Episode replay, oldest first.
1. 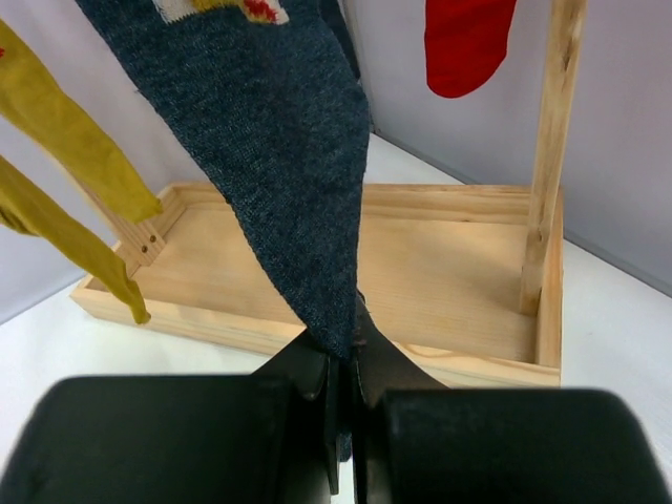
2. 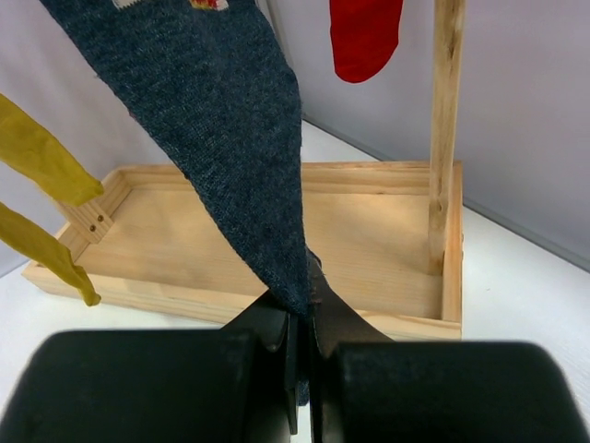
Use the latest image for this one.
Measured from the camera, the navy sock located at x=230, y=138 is 8 cm away.
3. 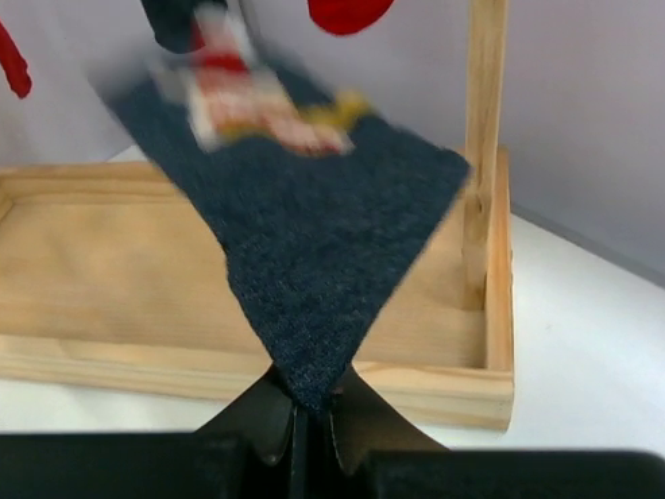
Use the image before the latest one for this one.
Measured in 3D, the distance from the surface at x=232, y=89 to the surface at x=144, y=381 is 7 cm.
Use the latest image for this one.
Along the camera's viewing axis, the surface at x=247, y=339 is 43 cm out.
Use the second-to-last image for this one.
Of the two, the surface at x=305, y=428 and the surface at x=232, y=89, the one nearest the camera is the surface at x=232, y=89.
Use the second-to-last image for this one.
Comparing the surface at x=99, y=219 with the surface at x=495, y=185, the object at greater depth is the surface at x=99, y=219.
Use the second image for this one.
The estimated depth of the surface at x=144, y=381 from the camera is 3 cm.
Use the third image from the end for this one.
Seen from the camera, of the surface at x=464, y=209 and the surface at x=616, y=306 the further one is the surface at x=464, y=209.
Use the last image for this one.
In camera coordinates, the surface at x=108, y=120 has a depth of 67 cm.
